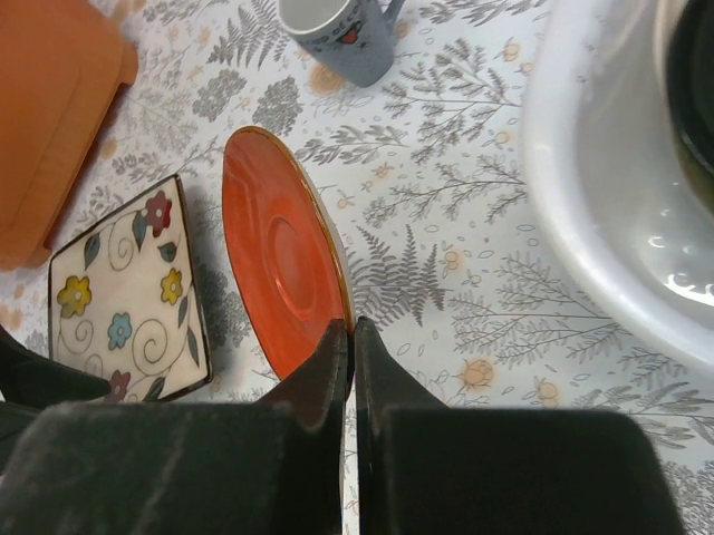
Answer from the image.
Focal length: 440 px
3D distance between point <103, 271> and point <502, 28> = 439 mm.
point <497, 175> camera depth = 313 mm.
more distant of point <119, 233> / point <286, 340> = Point <119, 233>.
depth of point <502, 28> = 329 mm.
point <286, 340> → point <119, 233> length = 341 mm.
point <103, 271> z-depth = 458 mm.
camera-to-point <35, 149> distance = 484 mm.
